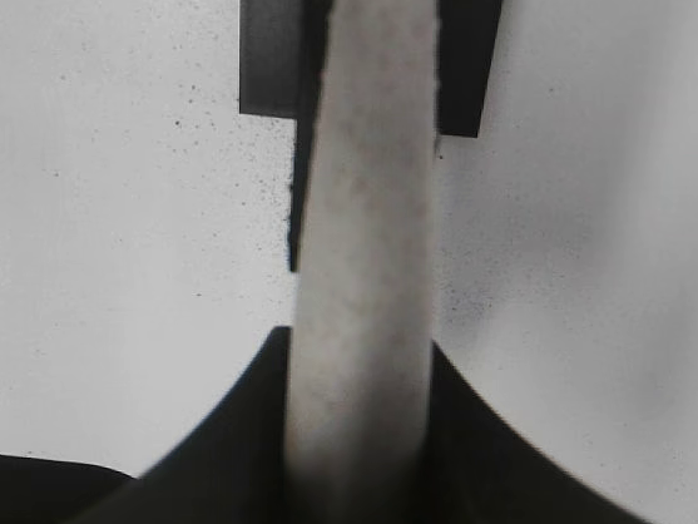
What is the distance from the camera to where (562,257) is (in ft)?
0.723

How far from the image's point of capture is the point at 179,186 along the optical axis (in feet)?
0.698

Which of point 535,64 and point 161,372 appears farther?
point 161,372

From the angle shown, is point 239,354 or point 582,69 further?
point 239,354

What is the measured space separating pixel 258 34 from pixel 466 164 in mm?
79

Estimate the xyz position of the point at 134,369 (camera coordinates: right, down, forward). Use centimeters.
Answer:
(-8.6, 4.3, 24.9)

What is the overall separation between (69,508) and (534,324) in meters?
0.217

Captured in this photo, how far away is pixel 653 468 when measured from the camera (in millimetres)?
263

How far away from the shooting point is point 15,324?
0.790ft

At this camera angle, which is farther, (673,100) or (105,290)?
(105,290)

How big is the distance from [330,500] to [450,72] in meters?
0.145

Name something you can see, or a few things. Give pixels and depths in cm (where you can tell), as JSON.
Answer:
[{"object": "black stand", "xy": [270, 45], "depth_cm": 18.8}, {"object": "handle", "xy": [366, 220]}]

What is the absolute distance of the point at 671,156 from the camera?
0.664 feet

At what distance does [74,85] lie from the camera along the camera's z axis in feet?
0.651

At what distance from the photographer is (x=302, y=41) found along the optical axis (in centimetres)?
18.8

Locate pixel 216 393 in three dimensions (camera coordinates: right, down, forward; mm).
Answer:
(-54, 53, 253)

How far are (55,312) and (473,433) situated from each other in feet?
0.664

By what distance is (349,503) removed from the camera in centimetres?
8.0
